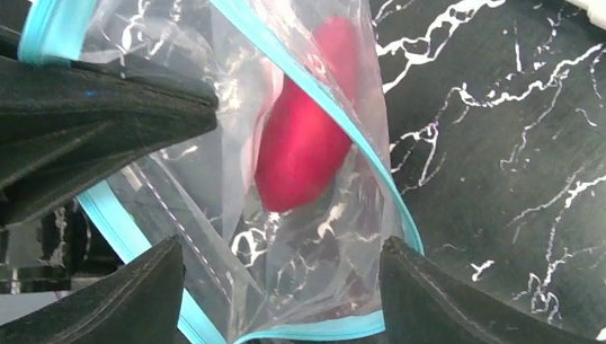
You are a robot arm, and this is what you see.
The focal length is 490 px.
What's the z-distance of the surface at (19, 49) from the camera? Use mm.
121 mm

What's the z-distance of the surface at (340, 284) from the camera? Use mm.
328 mm

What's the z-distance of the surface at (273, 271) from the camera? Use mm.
354 mm

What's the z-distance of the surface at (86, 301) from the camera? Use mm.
91 mm

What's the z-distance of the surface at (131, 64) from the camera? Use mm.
147 mm

